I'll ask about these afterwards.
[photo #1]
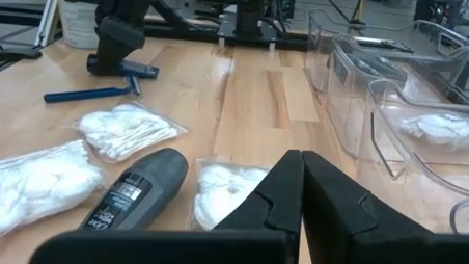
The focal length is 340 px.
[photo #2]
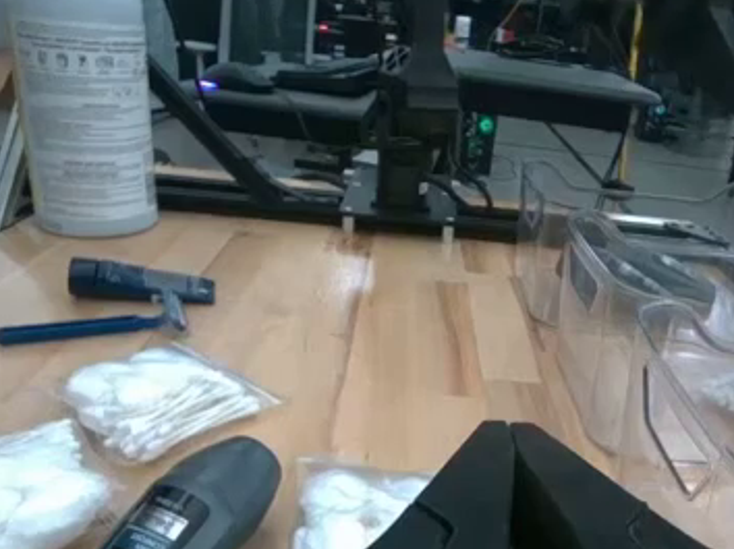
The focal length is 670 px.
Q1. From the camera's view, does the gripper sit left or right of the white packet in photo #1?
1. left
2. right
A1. 2

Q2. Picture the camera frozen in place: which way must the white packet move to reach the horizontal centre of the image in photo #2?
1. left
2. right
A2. 2

